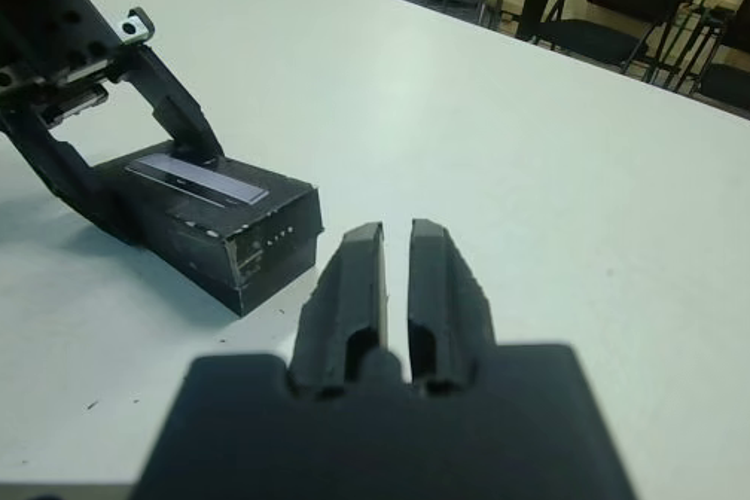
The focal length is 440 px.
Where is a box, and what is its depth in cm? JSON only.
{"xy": [232, 223], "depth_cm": 18.0}
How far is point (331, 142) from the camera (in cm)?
32.2
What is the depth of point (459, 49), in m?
0.530
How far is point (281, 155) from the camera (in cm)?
29.9
